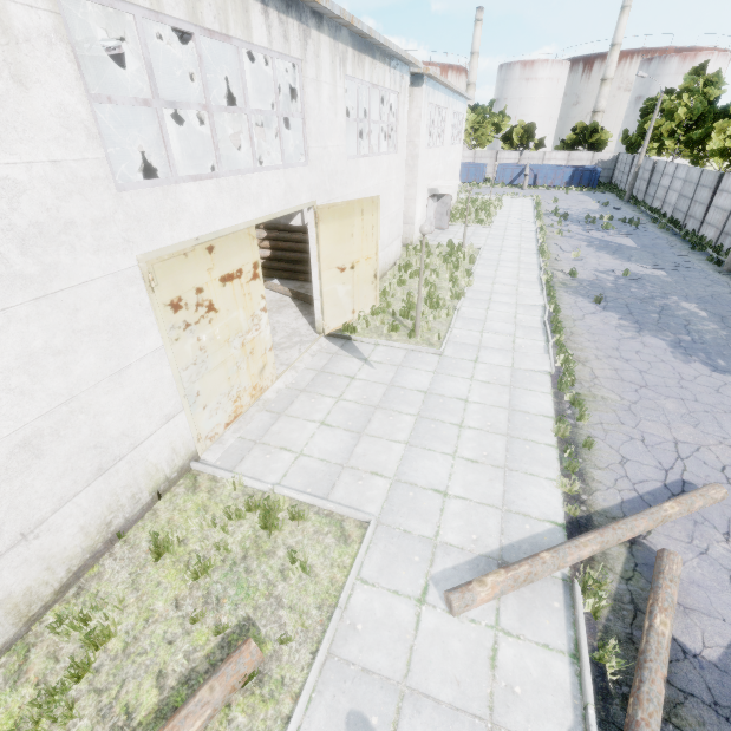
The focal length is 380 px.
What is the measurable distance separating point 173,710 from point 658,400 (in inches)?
436

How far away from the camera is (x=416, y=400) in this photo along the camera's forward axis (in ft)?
30.4

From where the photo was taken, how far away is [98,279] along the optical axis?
5.07 metres

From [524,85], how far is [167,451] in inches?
3536

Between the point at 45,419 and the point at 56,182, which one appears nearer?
the point at 56,182

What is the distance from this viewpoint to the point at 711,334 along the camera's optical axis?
40.4 feet

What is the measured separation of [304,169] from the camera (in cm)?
933

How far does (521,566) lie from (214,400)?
20.2 ft

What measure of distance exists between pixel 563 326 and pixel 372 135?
1191 centimetres

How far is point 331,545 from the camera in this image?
6.04 meters

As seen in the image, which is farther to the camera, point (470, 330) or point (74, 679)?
point (470, 330)

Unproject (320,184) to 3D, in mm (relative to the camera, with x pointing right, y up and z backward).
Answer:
(-1208, 4893, -10246)

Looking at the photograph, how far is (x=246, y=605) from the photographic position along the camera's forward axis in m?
5.28

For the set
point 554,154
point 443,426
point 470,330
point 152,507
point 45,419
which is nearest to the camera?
point 45,419

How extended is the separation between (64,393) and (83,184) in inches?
103

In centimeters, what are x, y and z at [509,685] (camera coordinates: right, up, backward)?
(172, -381, -448)

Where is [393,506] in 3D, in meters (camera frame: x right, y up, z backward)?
(0.50, -2.48, -6.67)

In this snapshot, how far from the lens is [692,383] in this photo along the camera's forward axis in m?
9.90

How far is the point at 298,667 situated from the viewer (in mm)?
4659

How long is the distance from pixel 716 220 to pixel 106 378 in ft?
103

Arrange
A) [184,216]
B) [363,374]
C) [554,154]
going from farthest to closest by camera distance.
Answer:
[554,154] → [363,374] → [184,216]

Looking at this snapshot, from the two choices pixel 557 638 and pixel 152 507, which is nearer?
pixel 557 638

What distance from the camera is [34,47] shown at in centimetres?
401
